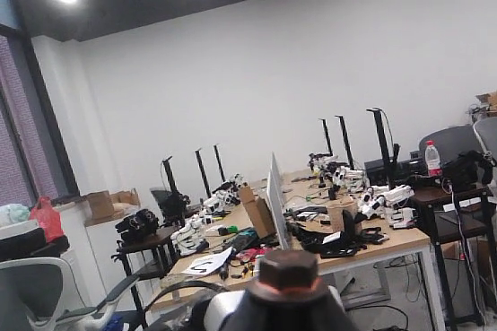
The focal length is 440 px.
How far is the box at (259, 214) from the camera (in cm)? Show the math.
Real size ≈ 19.5 cm
Edges: (253, 201), (268, 234)
Size in the image = sqrt((268 - 253)^2 + (234 - 201)^2) = 36 px
Distance from the camera = focal length * real size / size in the image = 440 * 19.5 / 36 = 238.3 cm
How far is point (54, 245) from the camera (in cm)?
317.4
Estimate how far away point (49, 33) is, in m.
4.49
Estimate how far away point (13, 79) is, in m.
4.08
